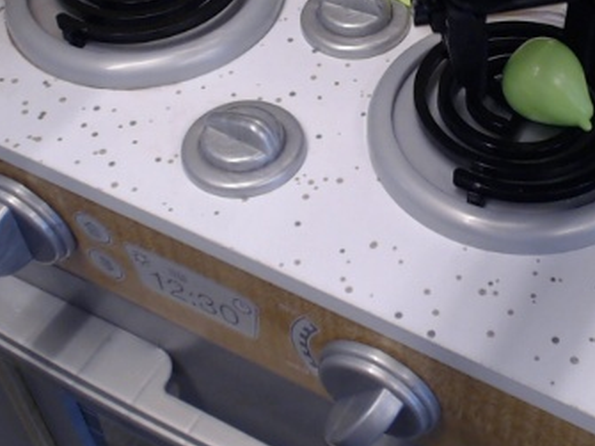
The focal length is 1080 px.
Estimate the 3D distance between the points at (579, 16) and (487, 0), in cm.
6.0
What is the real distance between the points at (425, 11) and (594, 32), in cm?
7.7
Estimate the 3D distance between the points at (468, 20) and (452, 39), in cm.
1.1
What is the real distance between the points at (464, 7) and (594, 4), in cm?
6.6
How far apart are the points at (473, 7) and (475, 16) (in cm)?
0.5
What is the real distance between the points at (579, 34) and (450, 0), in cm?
8.1
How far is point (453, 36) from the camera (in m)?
0.423
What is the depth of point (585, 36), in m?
0.466
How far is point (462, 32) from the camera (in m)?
0.422
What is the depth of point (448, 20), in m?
0.417
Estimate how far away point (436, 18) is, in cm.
42.7
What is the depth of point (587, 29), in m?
0.462
